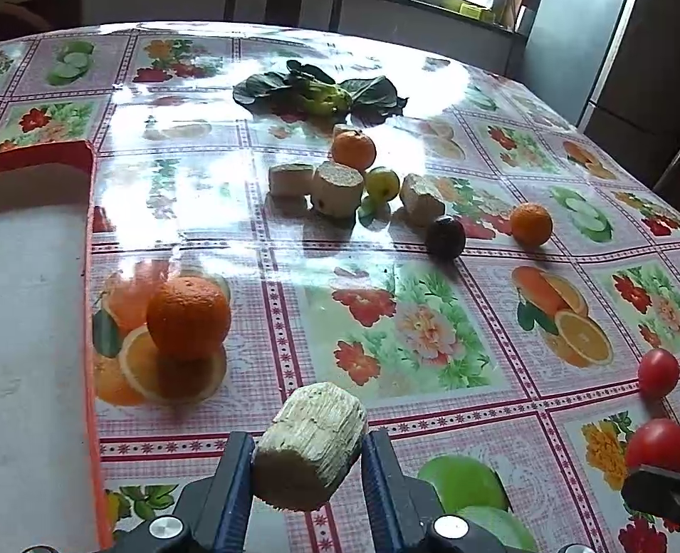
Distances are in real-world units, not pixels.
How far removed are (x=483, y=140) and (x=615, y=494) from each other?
39.1 cm

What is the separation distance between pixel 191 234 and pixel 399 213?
147mm

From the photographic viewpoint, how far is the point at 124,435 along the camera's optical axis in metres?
0.145

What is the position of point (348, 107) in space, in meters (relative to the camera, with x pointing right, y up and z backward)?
(0.011, 0.171, -0.421)

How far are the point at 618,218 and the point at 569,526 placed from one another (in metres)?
0.336

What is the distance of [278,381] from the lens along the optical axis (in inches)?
7.16

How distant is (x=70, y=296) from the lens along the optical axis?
0.188 metres

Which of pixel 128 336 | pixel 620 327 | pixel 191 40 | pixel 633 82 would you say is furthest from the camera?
pixel 633 82

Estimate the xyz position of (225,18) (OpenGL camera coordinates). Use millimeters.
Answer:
(-364, 888, -1273)

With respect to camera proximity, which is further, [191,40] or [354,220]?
[191,40]

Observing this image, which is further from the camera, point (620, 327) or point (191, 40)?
point (191, 40)

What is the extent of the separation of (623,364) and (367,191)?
0.221 m

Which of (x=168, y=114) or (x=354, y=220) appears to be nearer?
(x=354, y=220)

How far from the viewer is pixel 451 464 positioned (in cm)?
16.8

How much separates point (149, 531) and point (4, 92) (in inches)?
18.65

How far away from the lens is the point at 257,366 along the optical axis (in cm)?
18.5

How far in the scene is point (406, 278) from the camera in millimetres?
254

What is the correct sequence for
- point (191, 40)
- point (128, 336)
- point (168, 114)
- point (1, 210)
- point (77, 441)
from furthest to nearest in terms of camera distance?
1. point (191, 40)
2. point (168, 114)
3. point (1, 210)
4. point (128, 336)
5. point (77, 441)

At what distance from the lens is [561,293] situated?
28.6 cm

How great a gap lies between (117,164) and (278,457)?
0.894 feet

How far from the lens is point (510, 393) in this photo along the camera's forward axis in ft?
0.673

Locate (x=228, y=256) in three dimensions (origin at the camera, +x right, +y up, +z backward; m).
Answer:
(-0.060, 0.012, -0.235)

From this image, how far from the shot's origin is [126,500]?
126 mm
